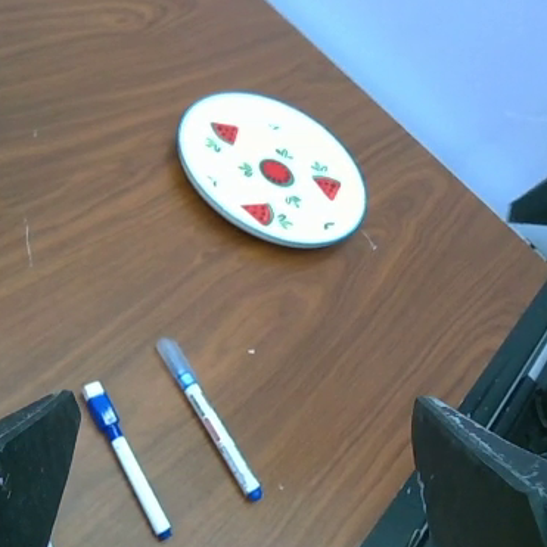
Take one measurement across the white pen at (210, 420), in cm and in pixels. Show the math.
Real size: about 13.5 cm
Edges: (162, 339), (258, 499)
Size in pixels = sqrt((258 - 162)^2 + (499 - 339)^2) = 187 px
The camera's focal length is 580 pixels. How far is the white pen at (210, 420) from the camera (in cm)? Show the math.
Depth = focal length * real size / size in pixels = 580 * 13.5 / 187 = 41.9 cm
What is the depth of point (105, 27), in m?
0.62
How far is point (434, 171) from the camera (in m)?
0.74
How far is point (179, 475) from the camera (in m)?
0.39
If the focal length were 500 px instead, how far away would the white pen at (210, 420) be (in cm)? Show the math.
Depth = focal length * real size / size in pixels = 500 * 13.5 / 187 = 36.1 cm
